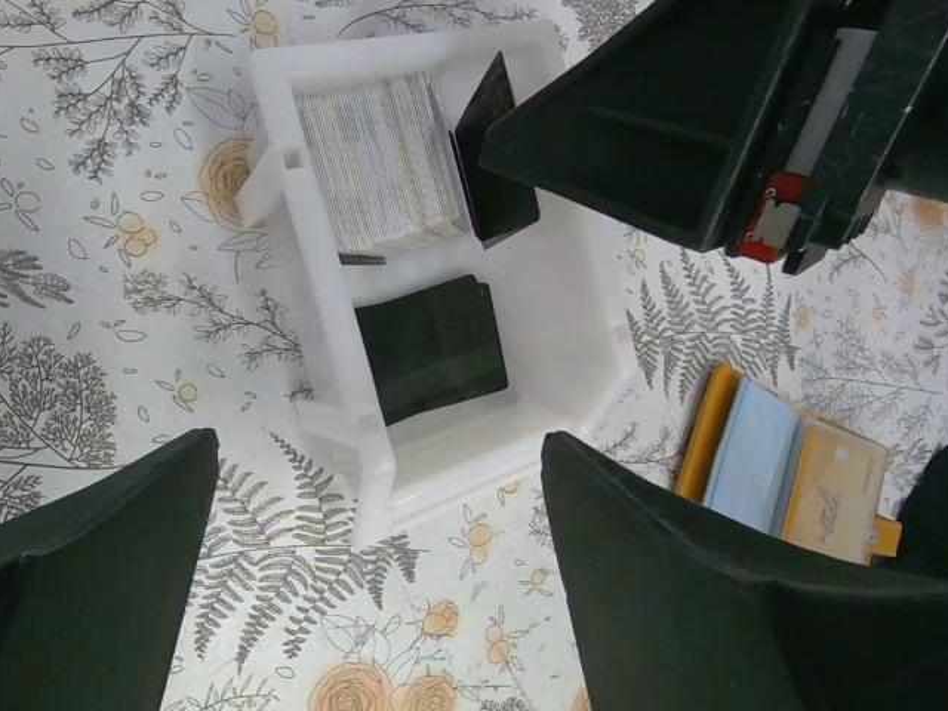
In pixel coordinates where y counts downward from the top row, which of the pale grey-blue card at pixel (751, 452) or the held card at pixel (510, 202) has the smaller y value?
the held card
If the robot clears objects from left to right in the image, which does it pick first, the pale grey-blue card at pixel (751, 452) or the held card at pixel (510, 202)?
the held card
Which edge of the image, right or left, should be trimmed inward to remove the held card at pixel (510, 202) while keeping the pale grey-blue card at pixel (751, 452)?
left
